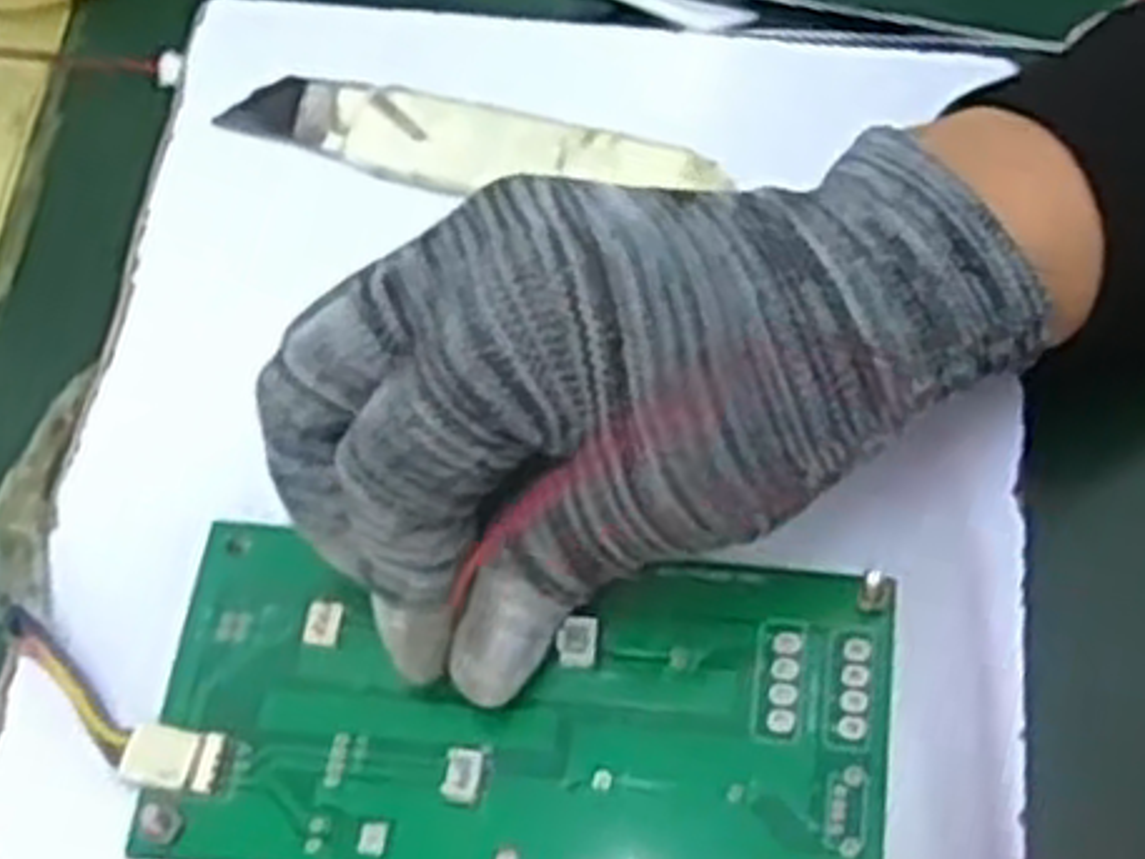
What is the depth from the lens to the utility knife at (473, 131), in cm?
37.5
